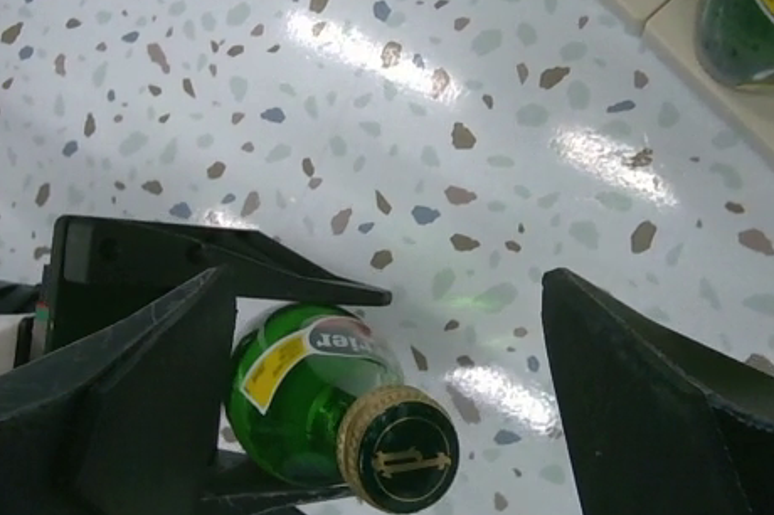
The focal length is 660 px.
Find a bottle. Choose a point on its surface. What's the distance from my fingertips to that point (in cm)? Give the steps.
Where the fingertips would meet: pixel (387, 280), depth: about 14.9 cm
Bottle: pixel (322, 409), depth: about 19.2 cm
Ahead = object depth - fingertip depth = 19.2 - 14.9 = 4.3 cm
Right of the fingertips: about -1.9 cm
Down from the fingertips: about 4.3 cm
Total distance = sqrt(ahead^2 + right^2 + down^2) = sqrt(4.3^2 + (-1.9)^2 + 4.3^2) = 6.4 cm
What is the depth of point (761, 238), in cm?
37.8
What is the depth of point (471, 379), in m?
0.42
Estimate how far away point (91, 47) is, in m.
0.54
